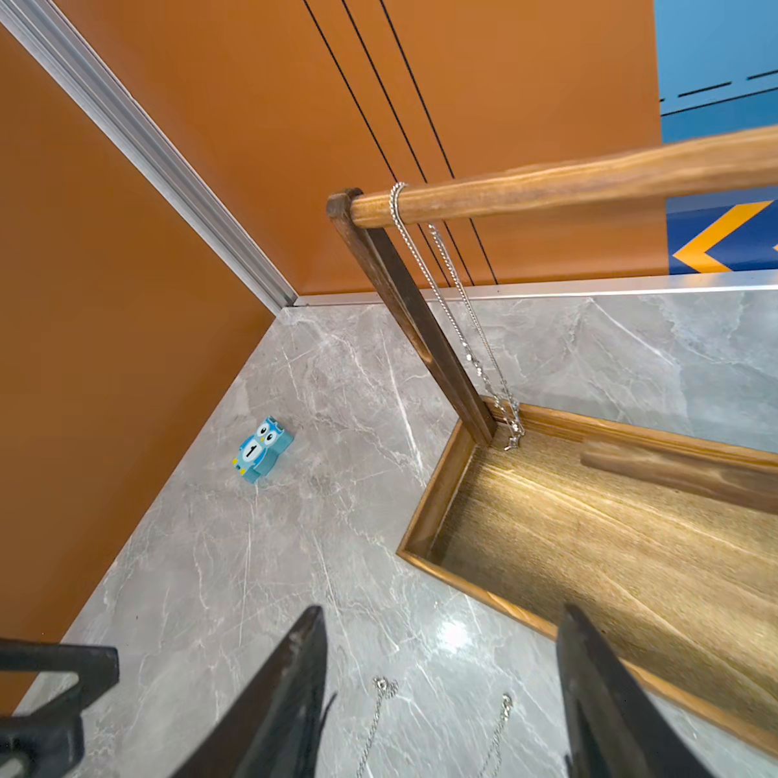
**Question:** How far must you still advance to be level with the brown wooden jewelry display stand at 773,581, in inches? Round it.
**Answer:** ~5 inches

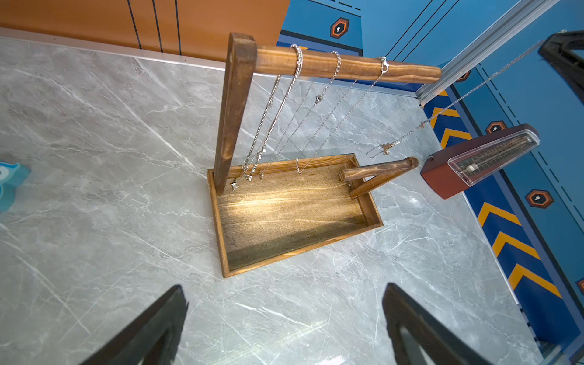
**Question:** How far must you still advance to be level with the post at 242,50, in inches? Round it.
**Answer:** ~4 inches

